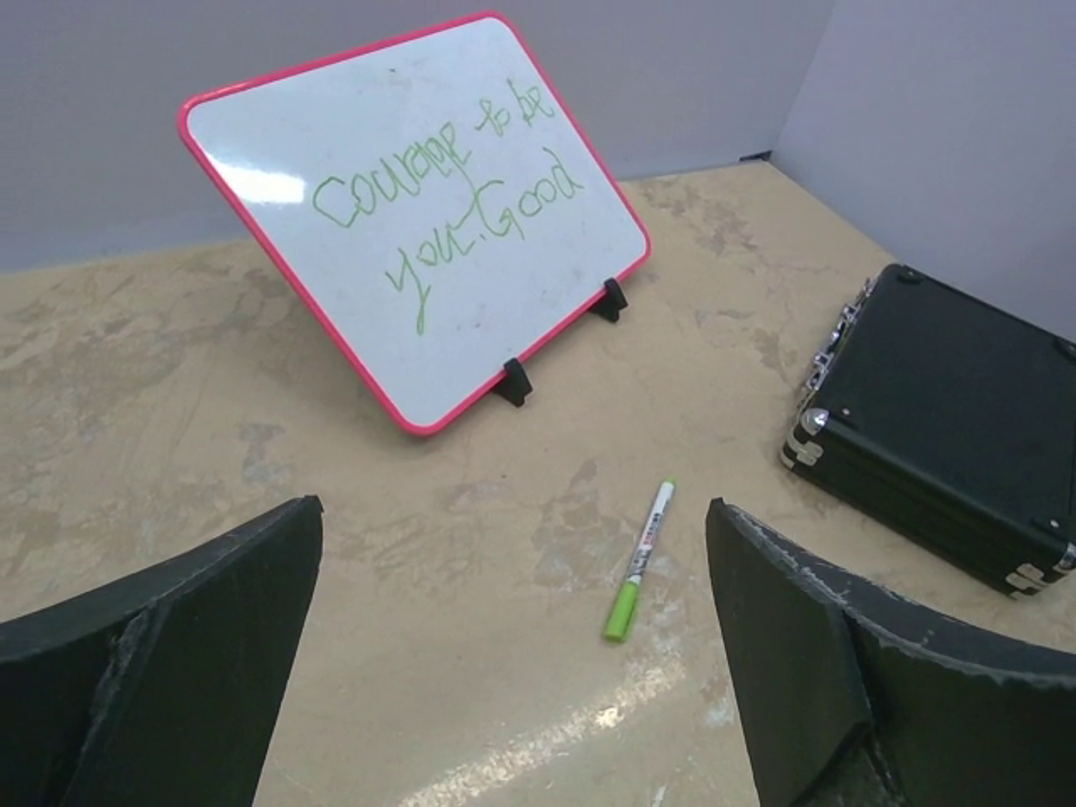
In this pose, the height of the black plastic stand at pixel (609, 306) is 3.3 centimetres.
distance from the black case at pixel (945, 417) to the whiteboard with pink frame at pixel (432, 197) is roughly 44.8 centimetres
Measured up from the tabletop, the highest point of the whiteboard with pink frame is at 17.6 centimetres.
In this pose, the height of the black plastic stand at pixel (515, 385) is 3.3 centimetres.
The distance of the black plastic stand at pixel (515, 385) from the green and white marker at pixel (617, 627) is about 20.4 centimetres.
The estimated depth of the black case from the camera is 52.0 centimetres.
